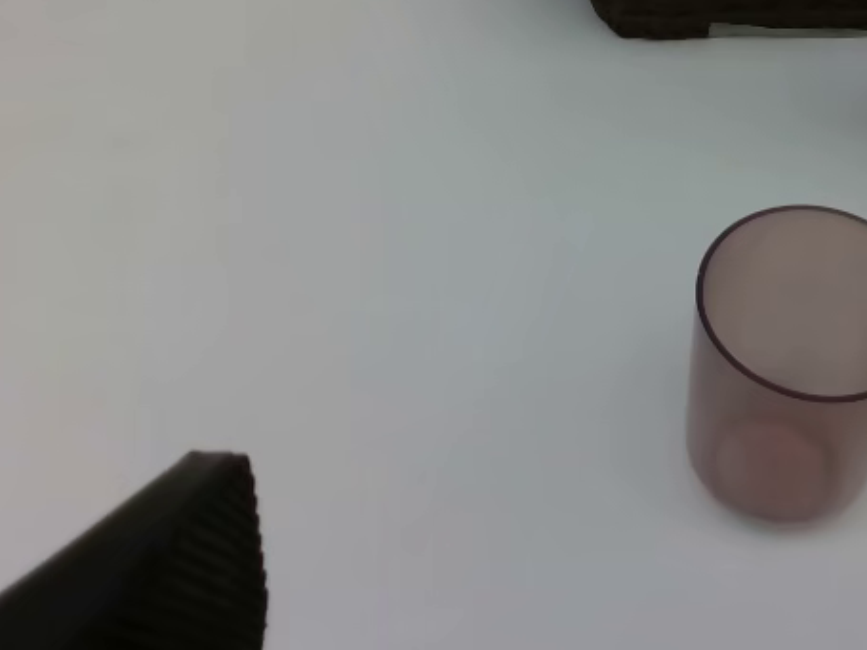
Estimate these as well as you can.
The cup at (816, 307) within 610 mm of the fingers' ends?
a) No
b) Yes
b) Yes
